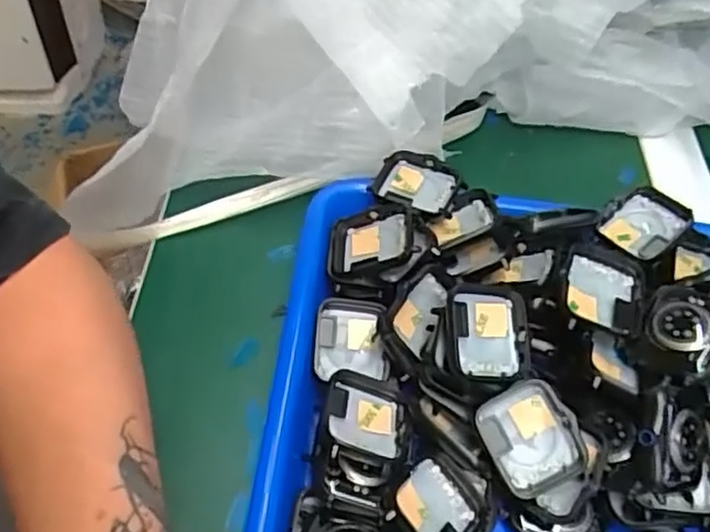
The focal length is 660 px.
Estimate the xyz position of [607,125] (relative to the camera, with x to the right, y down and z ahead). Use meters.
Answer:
(0.173, -0.096, 0.458)

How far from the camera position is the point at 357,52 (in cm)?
35.0

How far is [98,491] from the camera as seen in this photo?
221mm

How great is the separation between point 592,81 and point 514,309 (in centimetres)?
19.5

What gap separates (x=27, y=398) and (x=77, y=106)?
1.34 metres

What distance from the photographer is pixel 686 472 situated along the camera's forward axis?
10.82 inches

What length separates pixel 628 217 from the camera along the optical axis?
36.5 cm

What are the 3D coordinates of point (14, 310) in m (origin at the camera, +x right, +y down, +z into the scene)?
(-0.144, 0.019, 0.275)

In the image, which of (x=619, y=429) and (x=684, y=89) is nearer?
(x=619, y=429)

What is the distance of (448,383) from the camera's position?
0.29 m

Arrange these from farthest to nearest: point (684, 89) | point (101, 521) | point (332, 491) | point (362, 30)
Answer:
point (684, 89), point (362, 30), point (332, 491), point (101, 521)

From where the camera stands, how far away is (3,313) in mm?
276

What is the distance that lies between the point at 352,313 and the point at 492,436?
0.09 meters

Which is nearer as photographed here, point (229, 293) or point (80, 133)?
point (229, 293)

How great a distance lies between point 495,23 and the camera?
1.116 feet

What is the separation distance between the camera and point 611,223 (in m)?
0.36

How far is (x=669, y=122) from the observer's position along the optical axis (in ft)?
1.48

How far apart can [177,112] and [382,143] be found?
0.15m

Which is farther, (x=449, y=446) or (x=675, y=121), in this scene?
(x=675, y=121)

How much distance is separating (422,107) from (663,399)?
0.627ft

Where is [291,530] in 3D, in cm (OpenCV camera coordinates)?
(-2.7, 10.9, 27.8)

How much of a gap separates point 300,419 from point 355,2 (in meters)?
0.22

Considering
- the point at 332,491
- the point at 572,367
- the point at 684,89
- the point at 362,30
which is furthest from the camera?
the point at 684,89
